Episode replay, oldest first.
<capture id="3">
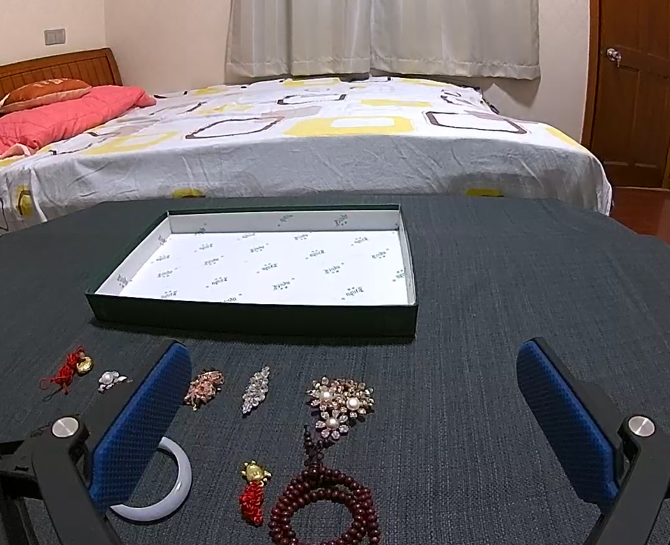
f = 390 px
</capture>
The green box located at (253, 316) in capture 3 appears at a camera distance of 33.8 centimeters.
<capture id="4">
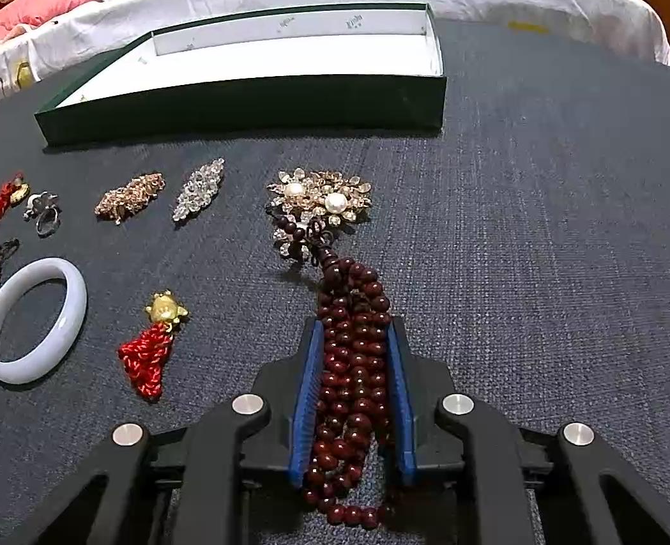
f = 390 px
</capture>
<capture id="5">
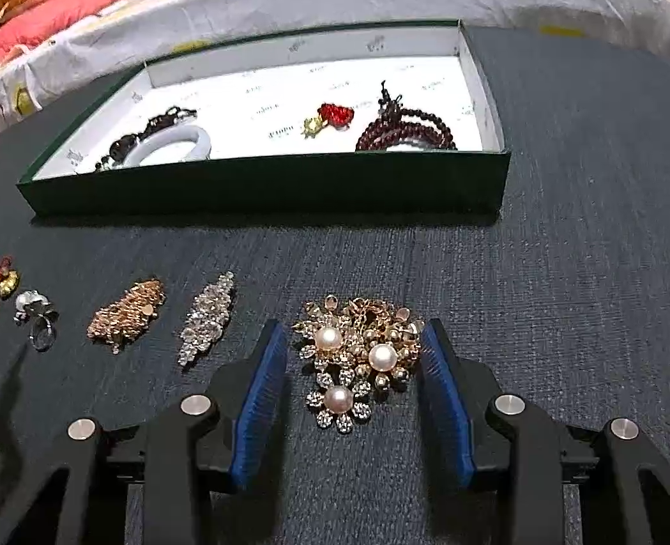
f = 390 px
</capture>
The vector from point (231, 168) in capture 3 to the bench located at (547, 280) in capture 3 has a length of 59.6 centimeters.
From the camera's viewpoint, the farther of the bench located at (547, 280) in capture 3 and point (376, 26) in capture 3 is point (376, 26) in capture 3.
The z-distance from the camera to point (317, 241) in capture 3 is 49.6 centimeters.
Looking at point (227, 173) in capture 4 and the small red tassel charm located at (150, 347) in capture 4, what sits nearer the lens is the small red tassel charm located at (150, 347) in capture 4.
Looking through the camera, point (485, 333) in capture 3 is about 33.6 centimeters away.
